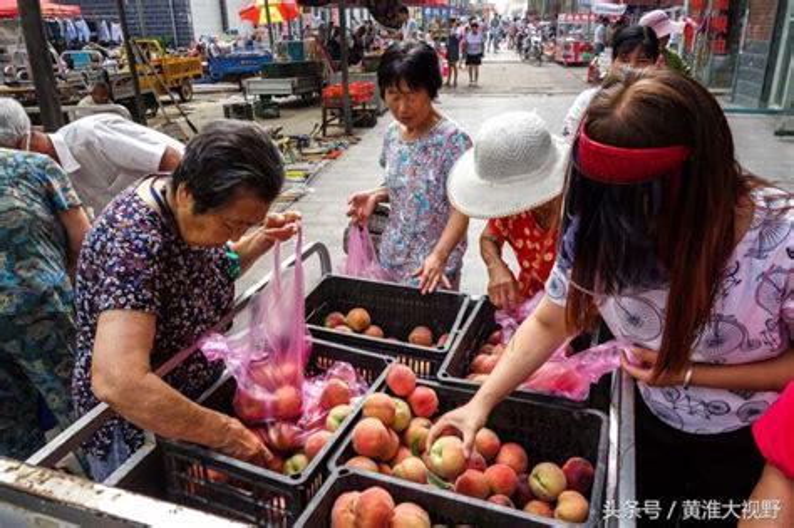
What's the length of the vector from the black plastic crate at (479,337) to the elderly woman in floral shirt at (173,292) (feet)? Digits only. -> 2.9
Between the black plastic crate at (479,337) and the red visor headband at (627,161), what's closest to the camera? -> red visor headband
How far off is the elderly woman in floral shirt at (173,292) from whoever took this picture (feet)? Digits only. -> 6.2
